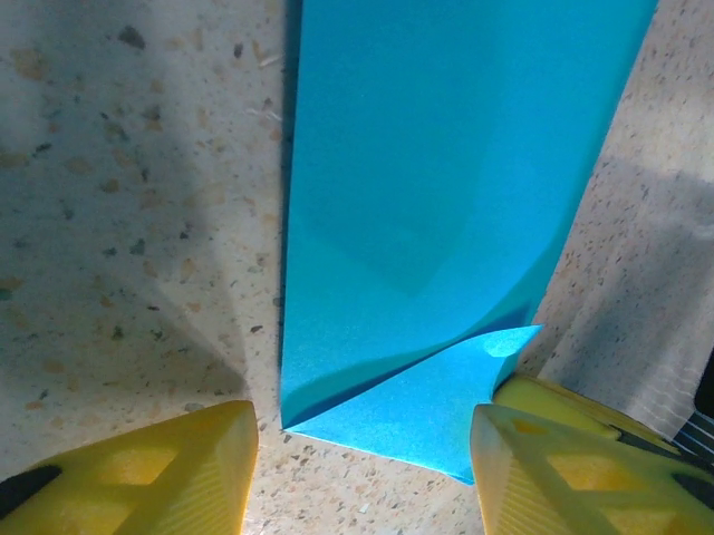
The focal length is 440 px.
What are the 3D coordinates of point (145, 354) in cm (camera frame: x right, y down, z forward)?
(-3.7, 1.5, 7.5)

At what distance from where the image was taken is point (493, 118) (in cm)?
9.7

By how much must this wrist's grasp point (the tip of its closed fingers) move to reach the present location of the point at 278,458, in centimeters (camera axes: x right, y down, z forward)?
(-2.1, 1.4, 1.5)

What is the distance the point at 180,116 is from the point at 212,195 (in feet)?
0.042

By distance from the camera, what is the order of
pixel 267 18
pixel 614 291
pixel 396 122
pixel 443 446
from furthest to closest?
pixel 614 291 > pixel 443 446 > pixel 396 122 > pixel 267 18

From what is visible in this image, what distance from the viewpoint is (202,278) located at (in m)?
0.075

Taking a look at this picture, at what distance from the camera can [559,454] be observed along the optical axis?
0.070 metres

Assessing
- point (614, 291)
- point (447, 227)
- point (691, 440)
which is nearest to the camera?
point (447, 227)

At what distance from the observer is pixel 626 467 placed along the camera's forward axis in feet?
0.213

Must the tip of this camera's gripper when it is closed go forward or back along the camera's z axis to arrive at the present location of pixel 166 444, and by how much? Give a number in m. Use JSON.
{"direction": "back", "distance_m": 0.021}

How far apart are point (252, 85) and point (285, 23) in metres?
0.010

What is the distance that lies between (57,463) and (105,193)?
4.2 centimetres

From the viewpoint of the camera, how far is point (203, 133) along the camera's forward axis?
6.4 cm

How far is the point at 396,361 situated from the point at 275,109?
0.242 ft

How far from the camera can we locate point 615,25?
0.108 meters

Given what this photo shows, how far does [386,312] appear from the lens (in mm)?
106

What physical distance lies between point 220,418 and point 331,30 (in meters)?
0.070

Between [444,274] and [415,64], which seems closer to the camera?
[415,64]

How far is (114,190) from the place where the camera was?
6.1 cm

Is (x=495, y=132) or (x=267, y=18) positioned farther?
(x=495, y=132)

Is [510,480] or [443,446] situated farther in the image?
[443,446]

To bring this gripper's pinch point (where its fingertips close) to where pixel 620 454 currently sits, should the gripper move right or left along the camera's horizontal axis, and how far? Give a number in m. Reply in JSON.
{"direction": "right", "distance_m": 0.041}

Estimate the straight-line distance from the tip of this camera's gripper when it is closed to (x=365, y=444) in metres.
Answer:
0.039

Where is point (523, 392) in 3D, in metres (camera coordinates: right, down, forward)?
(0.061, 0.046, 0.159)

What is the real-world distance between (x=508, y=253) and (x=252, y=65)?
89 millimetres

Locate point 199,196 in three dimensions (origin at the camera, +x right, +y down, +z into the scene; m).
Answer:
(-0.025, -0.011, 0.068)

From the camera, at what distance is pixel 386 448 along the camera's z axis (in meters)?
0.136
